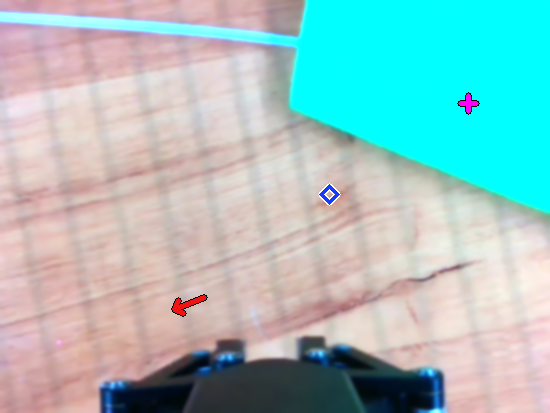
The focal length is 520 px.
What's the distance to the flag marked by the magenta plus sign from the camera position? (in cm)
Approximately 42.0 centimetres.
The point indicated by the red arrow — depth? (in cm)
Approximately 44.4 centimetres.
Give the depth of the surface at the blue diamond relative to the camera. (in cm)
Approximately 44.7 centimetres.
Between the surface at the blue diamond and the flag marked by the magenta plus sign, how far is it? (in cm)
Approximately 13.3 centimetres.
